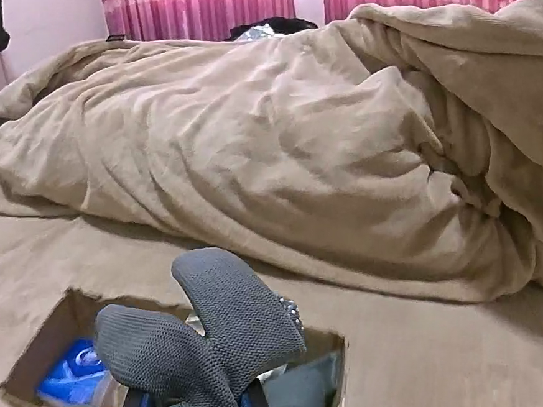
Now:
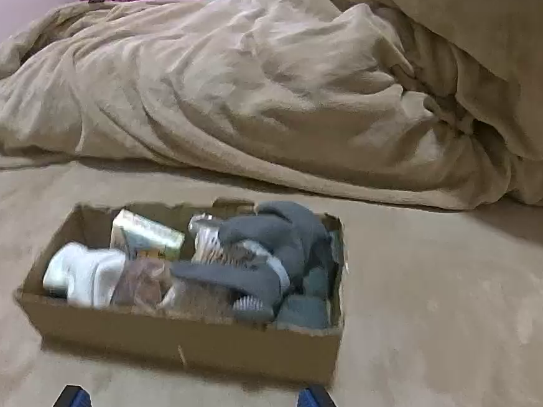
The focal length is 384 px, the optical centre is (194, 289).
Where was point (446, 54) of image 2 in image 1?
[479, 130]
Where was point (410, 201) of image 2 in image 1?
[426, 294]
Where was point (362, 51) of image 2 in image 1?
[389, 128]
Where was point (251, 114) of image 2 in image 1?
[263, 192]
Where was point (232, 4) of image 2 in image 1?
[254, 53]
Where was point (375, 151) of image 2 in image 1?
[394, 240]
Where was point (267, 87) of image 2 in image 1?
[282, 162]
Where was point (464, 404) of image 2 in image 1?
out of view
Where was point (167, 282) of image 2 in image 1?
hidden
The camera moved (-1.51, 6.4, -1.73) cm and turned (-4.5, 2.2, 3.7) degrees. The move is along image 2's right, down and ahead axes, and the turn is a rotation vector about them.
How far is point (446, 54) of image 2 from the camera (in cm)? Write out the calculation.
In image 1: (479, 130)
Lens distortion: too large to triangulate
Depth by eye ≈ 31.1 cm
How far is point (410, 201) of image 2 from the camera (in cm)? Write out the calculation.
In image 1: (426, 294)
Lens distortion: too large to triangulate
Depth by eye ≈ 39.7 cm
